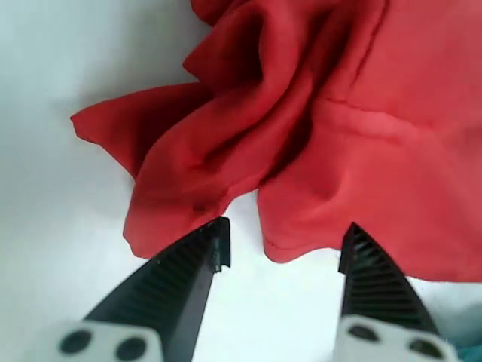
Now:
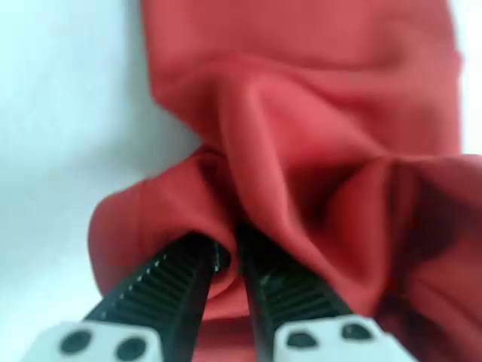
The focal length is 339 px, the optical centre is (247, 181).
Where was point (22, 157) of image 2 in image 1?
[77, 74]
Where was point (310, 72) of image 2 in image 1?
out of view
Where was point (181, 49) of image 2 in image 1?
out of view
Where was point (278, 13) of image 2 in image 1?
out of view
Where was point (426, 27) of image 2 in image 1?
out of view
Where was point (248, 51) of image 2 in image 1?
out of view
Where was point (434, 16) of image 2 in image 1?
out of view
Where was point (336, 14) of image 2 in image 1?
out of view
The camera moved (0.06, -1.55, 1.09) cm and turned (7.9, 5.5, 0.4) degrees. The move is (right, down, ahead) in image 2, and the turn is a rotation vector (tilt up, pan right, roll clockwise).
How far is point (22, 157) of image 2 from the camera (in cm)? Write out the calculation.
In image 1: (77, 74)
Lens distortion: small
With the camera's turn undone = (77, 74) rotated by (-7.9, -5.5, -0.4) degrees = (40, 121)
Disparity in y = 121 - 157 = -36 px
Pixels from centre = 121 - 181 = -60 px
Depth = (focal length * move down - pixels from centre * move ahead) / disparity = (339 * (-1.55) - (-60) * 1.09) / (-36) = (-525.45 - (-65.4)) / (-36) = -460.05 / (-36) = 12.8 cm
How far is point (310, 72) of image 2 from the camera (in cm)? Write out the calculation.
In image 1: out of view, so can't triangulate
Estimated depth ~ 13.8 cm
